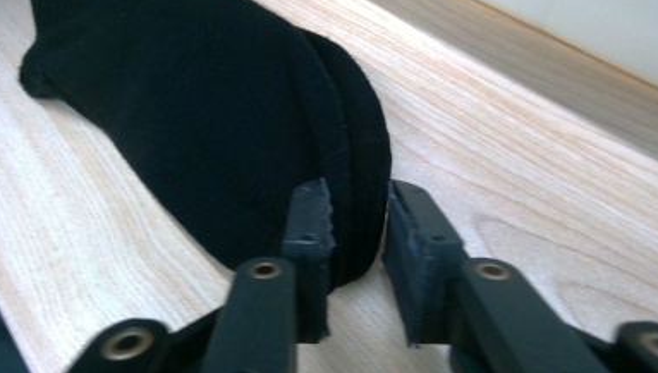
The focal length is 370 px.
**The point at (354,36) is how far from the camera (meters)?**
0.156

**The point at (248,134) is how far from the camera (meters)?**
0.120

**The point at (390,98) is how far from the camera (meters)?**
0.141

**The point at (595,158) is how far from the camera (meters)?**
0.121

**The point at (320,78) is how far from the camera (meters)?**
0.119

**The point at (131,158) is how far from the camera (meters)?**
0.137

